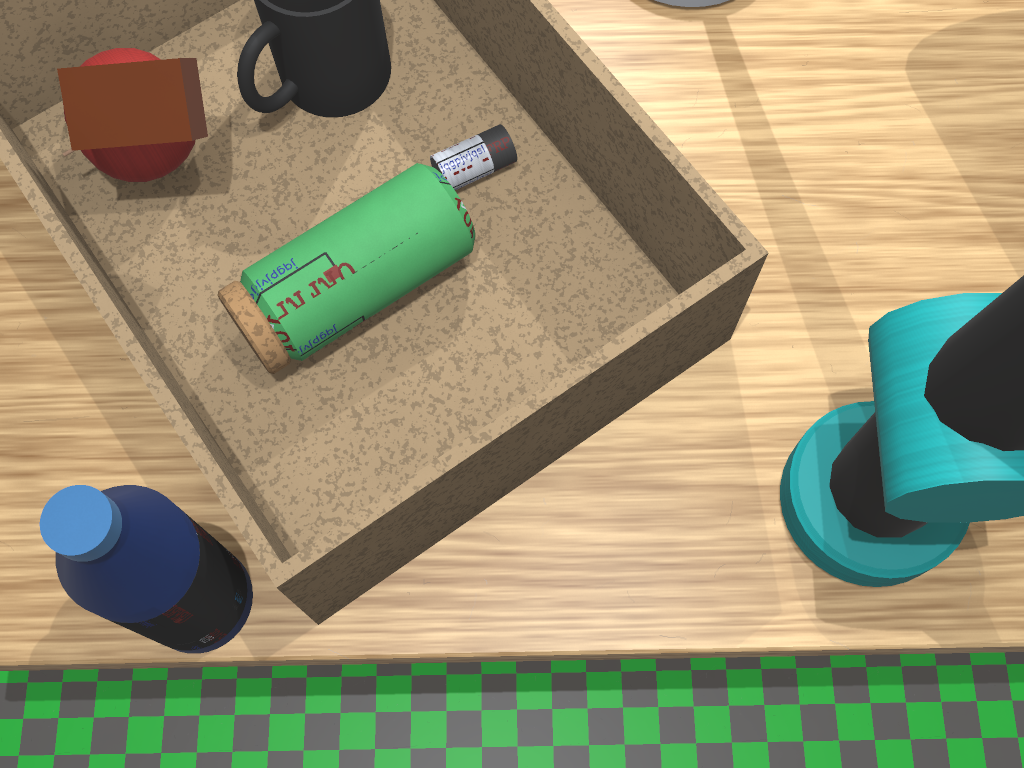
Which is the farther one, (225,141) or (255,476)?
(225,141)

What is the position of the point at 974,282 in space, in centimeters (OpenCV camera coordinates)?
(28.9, -6.3, 73.5)

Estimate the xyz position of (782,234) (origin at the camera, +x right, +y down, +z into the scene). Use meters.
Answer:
(0.172, -0.095, 0.748)

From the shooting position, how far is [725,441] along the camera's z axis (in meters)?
0.70

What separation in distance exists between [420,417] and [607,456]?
0.11 meters

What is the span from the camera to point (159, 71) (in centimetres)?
65.1

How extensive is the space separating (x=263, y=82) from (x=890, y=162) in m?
0.42

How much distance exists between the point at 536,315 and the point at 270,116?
0.743ft

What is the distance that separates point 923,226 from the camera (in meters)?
0.75

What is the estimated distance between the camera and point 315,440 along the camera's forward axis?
2.300 feet

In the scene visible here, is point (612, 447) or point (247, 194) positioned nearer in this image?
point (612, 447)

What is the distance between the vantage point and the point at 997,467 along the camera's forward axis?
48.6 centimetres

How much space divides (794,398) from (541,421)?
0.617ft

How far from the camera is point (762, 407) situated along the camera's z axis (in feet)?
2.32

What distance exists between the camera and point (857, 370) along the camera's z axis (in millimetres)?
716

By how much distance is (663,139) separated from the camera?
634 millimetres

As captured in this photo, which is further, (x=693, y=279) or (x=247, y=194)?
(x=247, y=194)
